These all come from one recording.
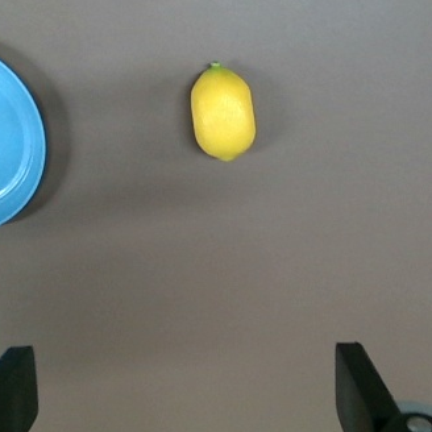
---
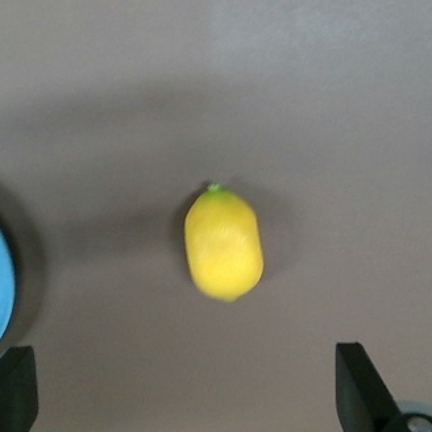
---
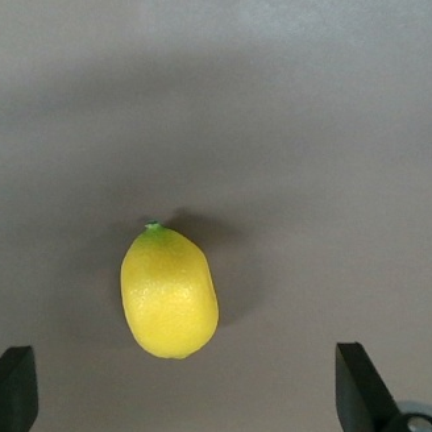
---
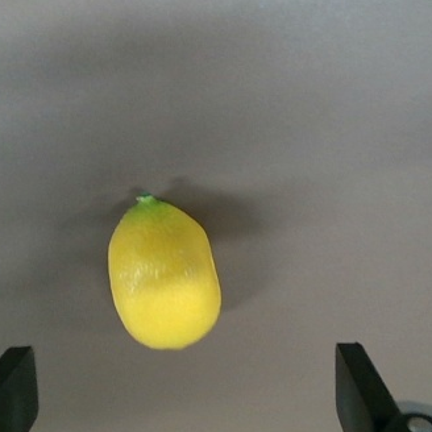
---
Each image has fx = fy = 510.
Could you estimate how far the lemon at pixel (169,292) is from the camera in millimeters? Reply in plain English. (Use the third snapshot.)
Maybe 312 mm.
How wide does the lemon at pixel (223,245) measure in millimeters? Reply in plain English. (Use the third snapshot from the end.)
I'd put it at 58 mm.
